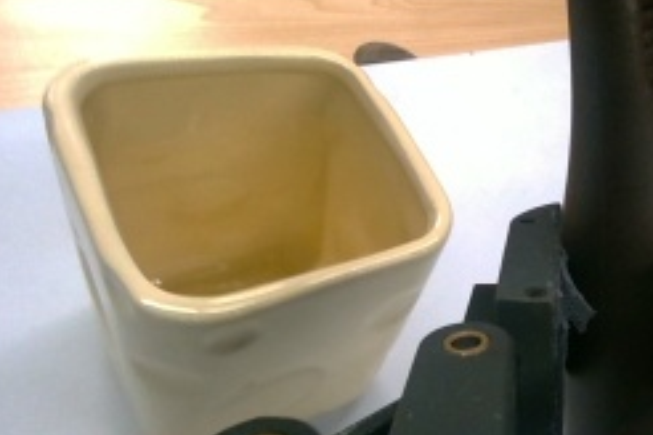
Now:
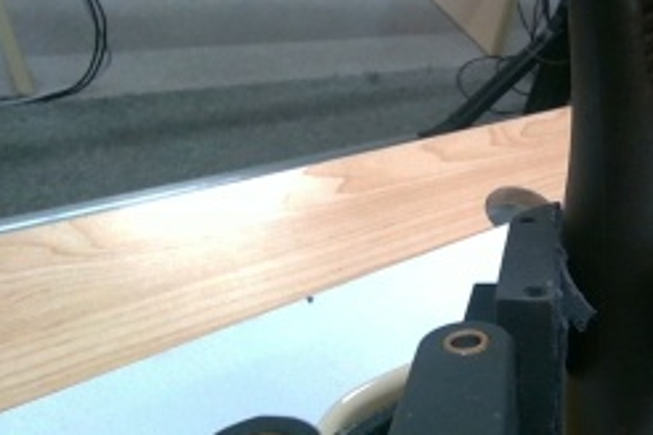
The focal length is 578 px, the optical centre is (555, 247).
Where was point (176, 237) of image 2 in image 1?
[17, 29]
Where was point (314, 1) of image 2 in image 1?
out of view
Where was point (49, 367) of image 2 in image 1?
out of view
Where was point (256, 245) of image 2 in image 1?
[106, 51]
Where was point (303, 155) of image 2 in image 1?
hidden
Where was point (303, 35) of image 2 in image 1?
out of view
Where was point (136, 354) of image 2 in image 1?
out of view
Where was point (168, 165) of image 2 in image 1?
hidden
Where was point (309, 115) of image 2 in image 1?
hidden
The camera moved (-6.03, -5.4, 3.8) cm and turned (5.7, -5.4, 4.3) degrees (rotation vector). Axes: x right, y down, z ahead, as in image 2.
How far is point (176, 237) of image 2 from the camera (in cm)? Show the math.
Match in image 1: (17, 29)
Lens distortion: small
Corrected for the turn = (17, 29) rotated by (-5.7, 5.4, -4.3) degrees = (112, 141)
Parallax in y = 141 - 237 = -96 px
Pixels from centre = 141 - 247 = -106 px
Depth = (focal length · move down - pixels from centre · move ahead) / parallax = (578 · (-5.4) - (-106) · 3.8) / (-96) = (-3121.2 - (-402.8)) / (-96) = -2718.4 / (-96) = 28.3 cm
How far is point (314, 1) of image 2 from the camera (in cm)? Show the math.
Match in image 1: out of view, so can't triangulate
Depth by eye ≈ 174.9 cm
